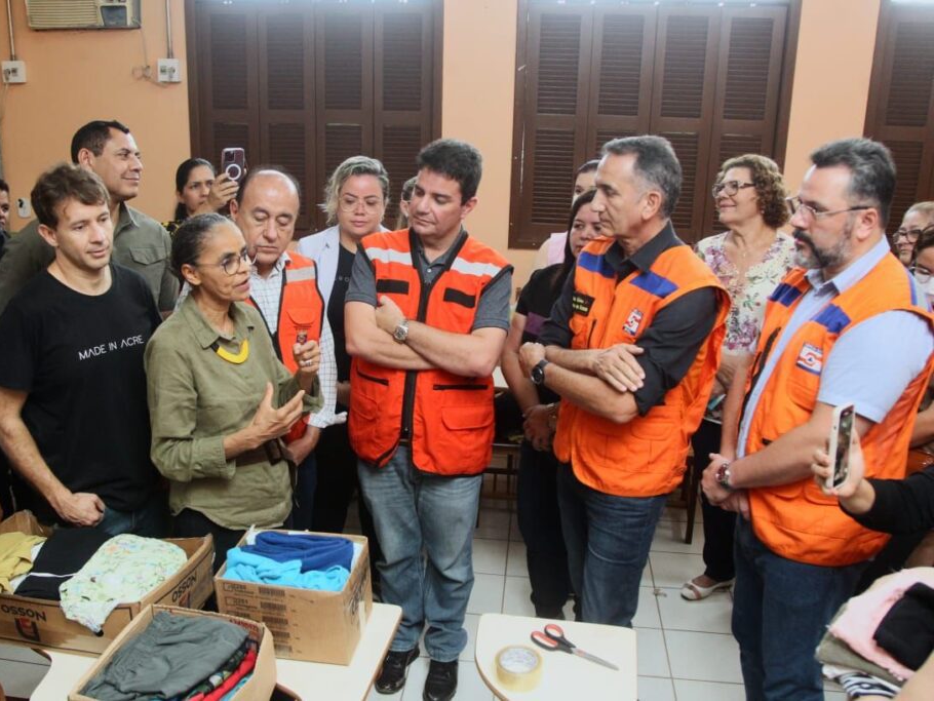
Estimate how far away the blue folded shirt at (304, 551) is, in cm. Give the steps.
Edges: (241, 547), (353, 554)
True size across the line of sight ≈ 25.9 cm
Size in the image = √((353 − 241)² + (554 − 547)²) = 112 px
Focal length ≈ 710 px
Distance = focal length × true size / size in the image = 710 × 25.9 / 112 = 164.2 cm
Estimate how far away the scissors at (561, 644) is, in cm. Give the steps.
Edges: (531, 640), (617, 666)
True size across the line of sight ≈ 21.0 cm
Size in the image = √((617 − 531)² + (666 − 640)²) = 90 px
Distance = focal length × true size / size in the image = 710 × 21.0 / 90 = 165.7 cm
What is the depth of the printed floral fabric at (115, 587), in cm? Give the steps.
Edges: (66, 618), (165, 540)
True size across the line of sight ≈ 28.2 cm
Size in the image = √((165 − 66)² + (618 − 540)²) = 126 px
Distance = focal length × true size / size in the image = 710 × 28.2 / 126 = 158.9 cm
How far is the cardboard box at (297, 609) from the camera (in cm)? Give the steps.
Edges: (215, 597), (372, 597)
True size across the line of sight ≈ 33.9 cm
Size in the image = 372 − 215 = 157 px
Distance = focal length × true size / size in the image = 710 × 33.9 / 157 = 153.3 cm
